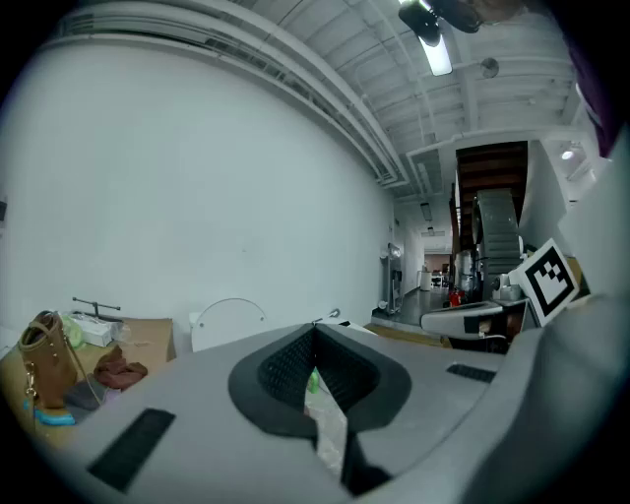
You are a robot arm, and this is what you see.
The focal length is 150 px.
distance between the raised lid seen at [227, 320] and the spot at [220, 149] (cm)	98
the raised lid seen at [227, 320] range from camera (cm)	57
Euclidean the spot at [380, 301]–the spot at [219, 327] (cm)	222
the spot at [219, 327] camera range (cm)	54
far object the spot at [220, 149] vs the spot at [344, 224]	spot at [344, 224]
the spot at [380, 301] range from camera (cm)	216
